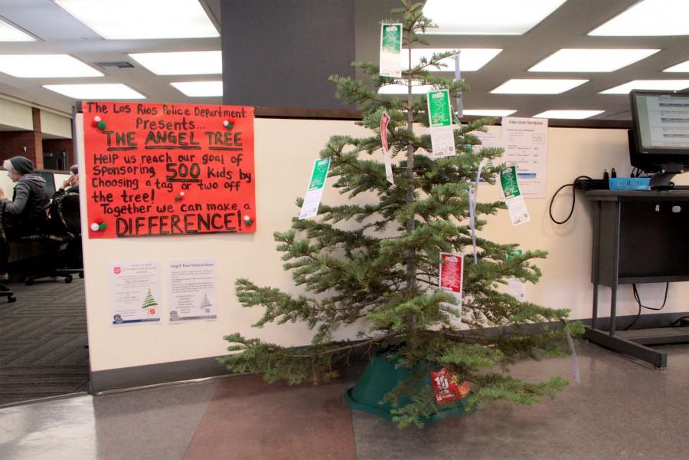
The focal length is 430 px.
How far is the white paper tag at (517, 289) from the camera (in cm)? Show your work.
Edges: (518, 278), (518, 300)
True size ≈ 9.7 cm
Size in the image = 300 − 278 = 22 px
Distance = focal length × true size ÷ size in the image = 430 × 9.7 ÷ 22 = 189.6 cm
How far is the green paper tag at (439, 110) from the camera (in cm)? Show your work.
Edges: (437, 89), (441, 126)
True size ≈ 10.2 cm
Size in the image = √((441 − 437)² + (126 − 89)²) = 37 px
Distance = focal length × true size ÷ size in the image = 430 × 10.2 ÷ 37 = 118.5 cm
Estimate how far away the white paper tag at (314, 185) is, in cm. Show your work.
Edges: (324, 158), (306, 219)
True size ≈ 16.9 cm
Size in the image = √((324 − 306)² + (219 − 158)²) = 64 px
Distance = focal length × true size ÷ size in the image = 430 × 16.9 ÷ 64 = 113.5 cm
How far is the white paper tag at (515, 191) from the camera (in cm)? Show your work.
Edges: (506, 167), (521, 224)
True size ≈ 16.7 cm
Size in the image = √((521 − 506)² + (224 − 167)²) = 59 px
Distance = focal length × true size ÷ size in the image = 430 × 16.7 ÷ 59 = 121.7 cm
